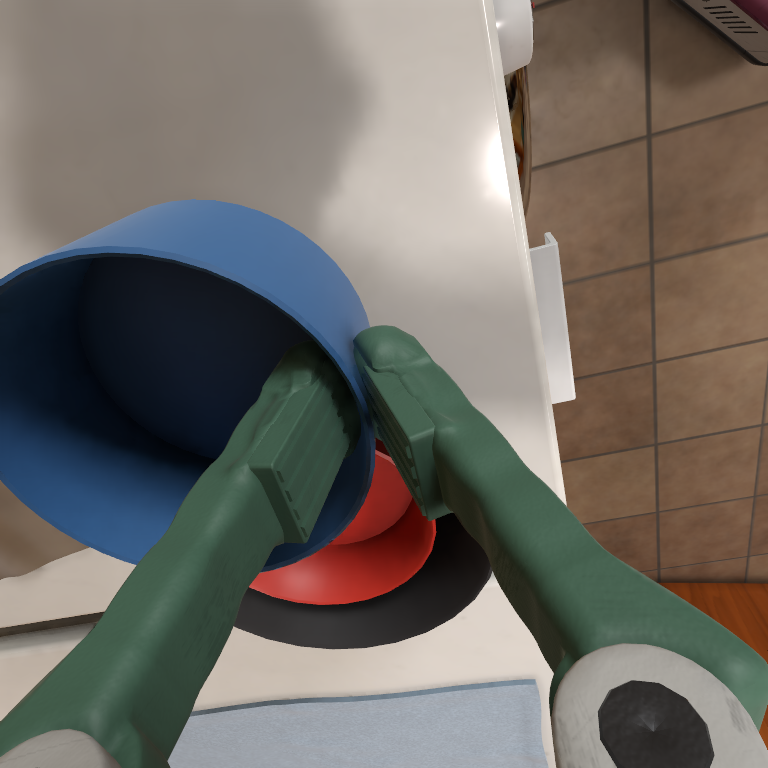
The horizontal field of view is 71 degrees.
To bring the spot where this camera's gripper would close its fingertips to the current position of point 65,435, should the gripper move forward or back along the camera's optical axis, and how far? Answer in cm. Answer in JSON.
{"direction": "forward", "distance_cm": 1.9}

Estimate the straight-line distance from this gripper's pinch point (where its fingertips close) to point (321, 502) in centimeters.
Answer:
3.4

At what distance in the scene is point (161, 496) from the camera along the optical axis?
0.17 meters

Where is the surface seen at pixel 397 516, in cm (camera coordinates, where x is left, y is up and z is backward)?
(-0.8, -8.2, -33.4)

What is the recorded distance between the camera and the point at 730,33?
0.82 metres

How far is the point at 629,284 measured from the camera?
3.767 ft

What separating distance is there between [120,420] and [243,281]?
3.80 inches

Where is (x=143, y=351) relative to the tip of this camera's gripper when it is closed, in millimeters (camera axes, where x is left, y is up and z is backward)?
(66, 9, -28)

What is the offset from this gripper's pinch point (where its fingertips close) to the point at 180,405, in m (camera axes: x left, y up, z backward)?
(0.059, -0.008, -0.039)

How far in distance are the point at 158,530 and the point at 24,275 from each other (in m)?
0.09

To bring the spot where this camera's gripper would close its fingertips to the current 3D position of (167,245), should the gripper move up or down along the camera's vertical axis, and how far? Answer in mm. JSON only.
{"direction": "up", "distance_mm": 26}

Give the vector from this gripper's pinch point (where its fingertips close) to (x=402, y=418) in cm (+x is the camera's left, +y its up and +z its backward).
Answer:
(-1.0, -0.7, 3.5)

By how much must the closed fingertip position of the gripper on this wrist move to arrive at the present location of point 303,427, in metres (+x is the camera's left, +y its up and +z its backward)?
(0.009, -0.009, 0.028)

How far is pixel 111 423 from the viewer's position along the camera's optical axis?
0.17 m

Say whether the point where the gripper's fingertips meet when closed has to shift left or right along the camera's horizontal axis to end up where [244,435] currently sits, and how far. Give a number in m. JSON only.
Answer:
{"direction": "left", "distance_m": 0.021}

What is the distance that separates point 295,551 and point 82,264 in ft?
0.31

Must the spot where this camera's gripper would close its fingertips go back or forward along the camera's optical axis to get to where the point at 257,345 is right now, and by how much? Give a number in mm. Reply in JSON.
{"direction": "forward", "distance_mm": 25}

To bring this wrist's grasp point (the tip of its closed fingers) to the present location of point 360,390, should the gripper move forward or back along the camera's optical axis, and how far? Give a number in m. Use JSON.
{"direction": "back", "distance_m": 0.019}

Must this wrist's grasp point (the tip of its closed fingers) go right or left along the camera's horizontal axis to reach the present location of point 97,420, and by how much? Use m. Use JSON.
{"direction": "left", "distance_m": 0.081}

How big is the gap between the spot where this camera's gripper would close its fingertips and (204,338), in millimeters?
54
